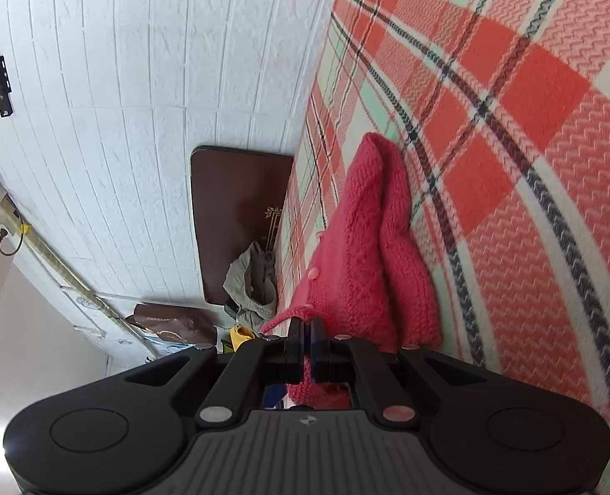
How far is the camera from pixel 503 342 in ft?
0.29

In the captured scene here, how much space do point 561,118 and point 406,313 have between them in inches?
4.22

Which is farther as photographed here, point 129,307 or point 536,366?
point 129,307

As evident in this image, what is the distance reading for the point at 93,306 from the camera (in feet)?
4.67

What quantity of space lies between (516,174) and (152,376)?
133 millimetres

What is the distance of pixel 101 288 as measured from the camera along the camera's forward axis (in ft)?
4.13

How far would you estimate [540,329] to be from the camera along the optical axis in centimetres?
7.3

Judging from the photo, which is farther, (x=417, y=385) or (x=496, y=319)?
(x=496, y=319)

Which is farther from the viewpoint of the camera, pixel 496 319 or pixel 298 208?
pixel 298 208

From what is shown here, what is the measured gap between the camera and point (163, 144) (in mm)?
651

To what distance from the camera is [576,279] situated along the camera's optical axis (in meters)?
0.06

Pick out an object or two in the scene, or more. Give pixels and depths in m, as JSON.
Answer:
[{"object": "plaid bed cover", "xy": [508, 125], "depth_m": 0.095}]

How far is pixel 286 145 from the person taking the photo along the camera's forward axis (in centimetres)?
68.1

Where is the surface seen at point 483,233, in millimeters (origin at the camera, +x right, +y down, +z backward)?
(70, -5, -109)

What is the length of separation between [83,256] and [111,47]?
35.18 inches

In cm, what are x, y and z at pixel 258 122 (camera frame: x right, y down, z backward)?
(-9.8, -26.7, -62.4)

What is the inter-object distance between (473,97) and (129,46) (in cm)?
61.6

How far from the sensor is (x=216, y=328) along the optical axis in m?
1.58
